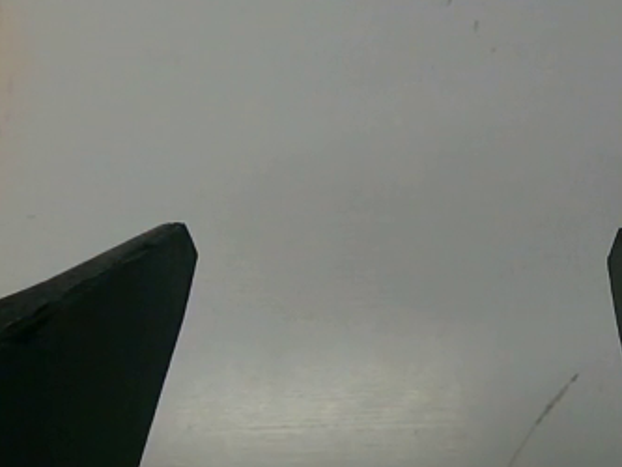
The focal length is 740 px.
The segment joining point (66, 353) and the thin dark scratch at (551, 404) has a length of 417 millimeters.
Relative to the camera, the thin dark scratch at (551, 404) sits at a depth of 468 millimeters.
How much farther point (324, 303) is than point (574, 454) from the camera: 95 millimeters.
From the lens, point (14, 353) is about 96 millimeters away.
